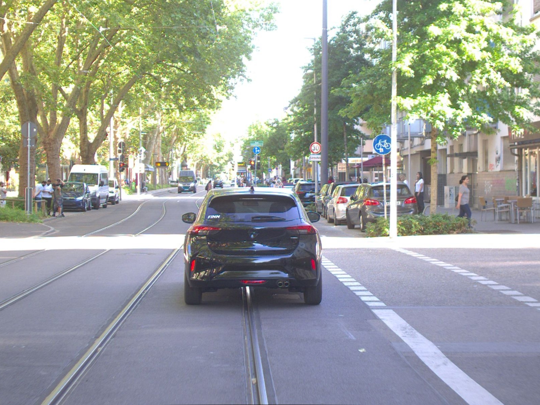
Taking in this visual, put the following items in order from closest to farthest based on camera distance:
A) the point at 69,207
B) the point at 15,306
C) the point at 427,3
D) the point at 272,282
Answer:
the point at 272,282 < the point at 15,306 < the point at 427,3 < the point at 69,207

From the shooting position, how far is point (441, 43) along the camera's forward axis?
32317mm

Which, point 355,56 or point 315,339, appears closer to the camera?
point 315,339

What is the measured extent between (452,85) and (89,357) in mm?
24486

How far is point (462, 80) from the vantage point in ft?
105

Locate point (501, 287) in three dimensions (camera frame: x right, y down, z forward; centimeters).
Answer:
(331, 120, 1660)

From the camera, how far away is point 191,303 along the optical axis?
14305 millimetres

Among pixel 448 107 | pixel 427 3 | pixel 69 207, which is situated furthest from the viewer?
pixel 69 207

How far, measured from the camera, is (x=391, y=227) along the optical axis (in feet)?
113

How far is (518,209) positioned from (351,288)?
22977mm

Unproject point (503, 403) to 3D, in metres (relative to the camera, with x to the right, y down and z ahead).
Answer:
(1.67, 1.43, 8.32)

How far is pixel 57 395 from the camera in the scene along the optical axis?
8430mm

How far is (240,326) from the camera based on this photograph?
1219 cm

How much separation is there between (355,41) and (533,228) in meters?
23.1

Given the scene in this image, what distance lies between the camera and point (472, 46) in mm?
32168

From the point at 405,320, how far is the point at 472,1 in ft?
68.7

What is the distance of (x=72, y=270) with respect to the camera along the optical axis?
1992 centimetres

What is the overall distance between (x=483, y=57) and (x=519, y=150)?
1534cm

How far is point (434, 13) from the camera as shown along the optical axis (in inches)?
1302

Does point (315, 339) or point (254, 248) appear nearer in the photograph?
point (315, 339)

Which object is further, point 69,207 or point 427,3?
point 69,207

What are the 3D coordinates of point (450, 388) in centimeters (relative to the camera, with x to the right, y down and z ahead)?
(137, 140, 880)

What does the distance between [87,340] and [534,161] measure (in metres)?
33.4
